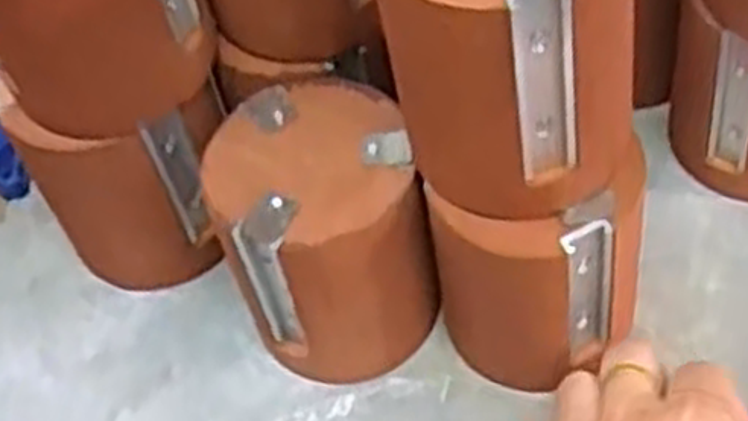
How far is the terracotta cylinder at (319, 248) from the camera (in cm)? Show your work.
Endpoints: (287, 83), (362, 381)
Real size ≈ 12.1 cm
Apparent size = sqrt((362 - 287)^2 + (381 - 83)^2) = 307 px
Focal length ≈ 1140 px
Distance from the camera = focal length * real size / apparent size = 1140 * 12.1 / 307 = 44.9 cm
